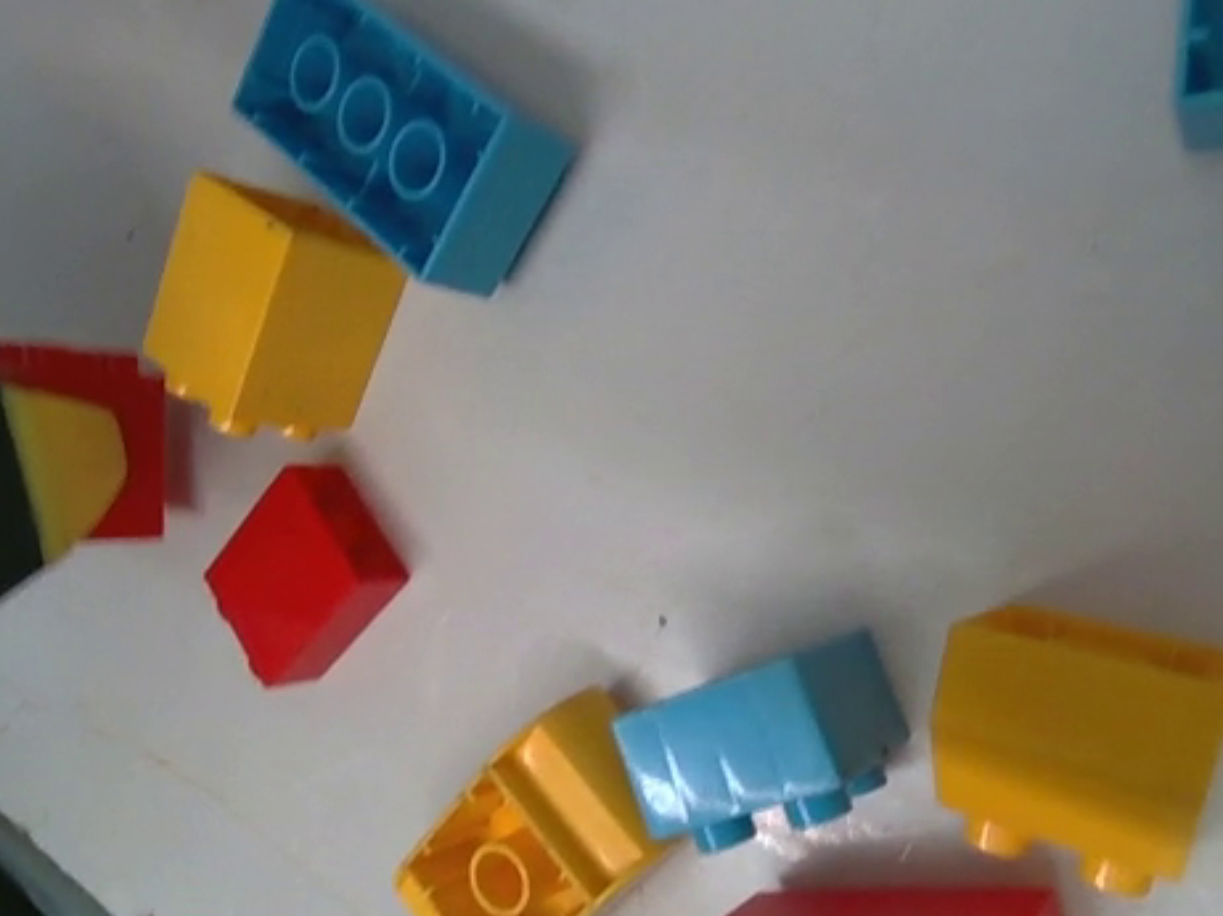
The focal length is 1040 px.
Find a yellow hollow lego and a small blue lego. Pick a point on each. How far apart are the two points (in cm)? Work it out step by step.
Yellow hollow lego: pixel (1076, 729), depth ≈ 12.1 cm
Small blue lego: pixel (795, 732), depth ≈ 14.0 cm
Offset across the image ≈ 3.0 cm
Depth offset = 14.0 - 12.1 = 1.9 cm
Total distance = sqrt(offset across the image^2 + depth offset^2) = sqrt(3.0^2 + 1.9^2) = 3.6 cm
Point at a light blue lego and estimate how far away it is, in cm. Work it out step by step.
Pixel: (435, 168)
Edges: (337, 207), (443, 58)
Size in the image = sqrt((443 - 337)^2 + (207 - 58)^2) = 183 px
True size ≈ 3.2 cm
Distance from the camera = focal length * true size / size in the image = 1040 * 3.2 / 183 = 18.2 cm
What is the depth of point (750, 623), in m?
0.18
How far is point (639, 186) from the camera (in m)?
0.18
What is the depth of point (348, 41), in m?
0.19
